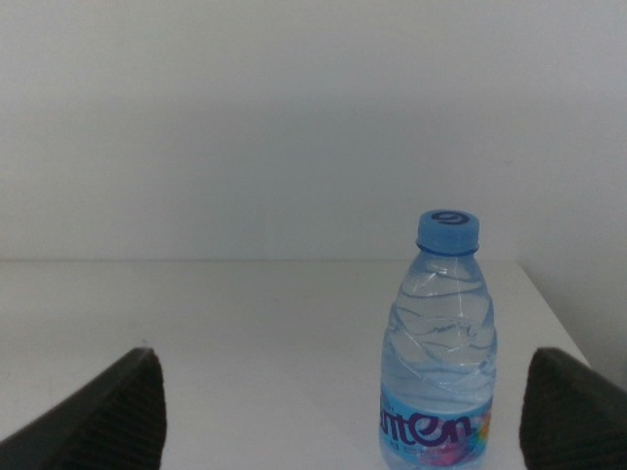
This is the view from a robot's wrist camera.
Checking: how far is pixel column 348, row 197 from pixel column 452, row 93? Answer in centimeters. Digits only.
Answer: 14.6
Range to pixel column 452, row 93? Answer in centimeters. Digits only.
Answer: 57.8
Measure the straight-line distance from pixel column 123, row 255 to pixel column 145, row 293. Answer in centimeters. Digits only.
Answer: 8.9
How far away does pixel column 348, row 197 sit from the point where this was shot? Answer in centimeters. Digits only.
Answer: 62.3
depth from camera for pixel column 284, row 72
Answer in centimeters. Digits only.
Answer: 57.2
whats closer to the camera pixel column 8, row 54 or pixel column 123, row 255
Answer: pixel column 8, row 54
